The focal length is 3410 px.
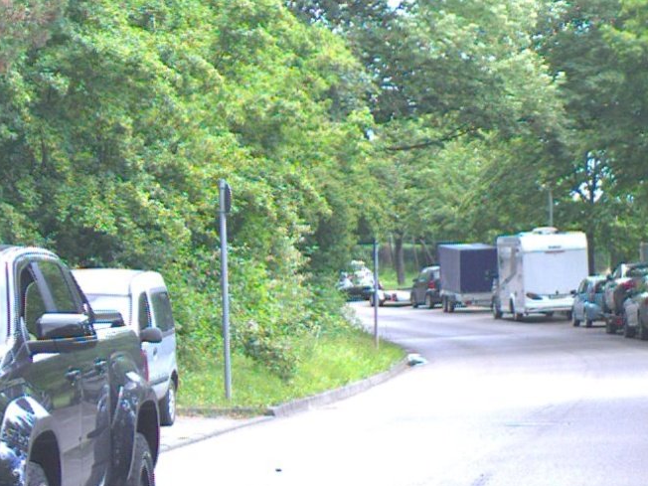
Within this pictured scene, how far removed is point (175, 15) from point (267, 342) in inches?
216

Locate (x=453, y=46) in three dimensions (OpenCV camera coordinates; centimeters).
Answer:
(289, -437, 7655)

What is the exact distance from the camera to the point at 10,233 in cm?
4454

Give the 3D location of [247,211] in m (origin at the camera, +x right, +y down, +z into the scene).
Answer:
(-1.05, -0.44, 47.21)

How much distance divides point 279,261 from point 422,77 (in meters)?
29.6

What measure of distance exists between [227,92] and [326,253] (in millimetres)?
11351

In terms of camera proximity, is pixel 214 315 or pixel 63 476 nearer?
pixel 63 476

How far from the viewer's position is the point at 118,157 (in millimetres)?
47000

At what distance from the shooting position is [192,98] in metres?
44.5

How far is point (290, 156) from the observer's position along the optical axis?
45693mm

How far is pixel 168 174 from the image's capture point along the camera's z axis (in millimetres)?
44242

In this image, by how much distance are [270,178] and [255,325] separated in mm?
3165

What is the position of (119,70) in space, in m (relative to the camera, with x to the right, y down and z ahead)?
(-2.66, -2.24, 44.37)

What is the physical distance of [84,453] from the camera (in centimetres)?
1609

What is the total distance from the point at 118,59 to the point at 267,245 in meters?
9.95

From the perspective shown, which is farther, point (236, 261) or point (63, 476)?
point (236, 261)

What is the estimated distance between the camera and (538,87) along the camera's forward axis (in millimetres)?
80245

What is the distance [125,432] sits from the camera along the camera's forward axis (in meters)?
17.5

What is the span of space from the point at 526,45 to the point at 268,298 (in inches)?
1187

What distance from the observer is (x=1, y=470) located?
15111mm
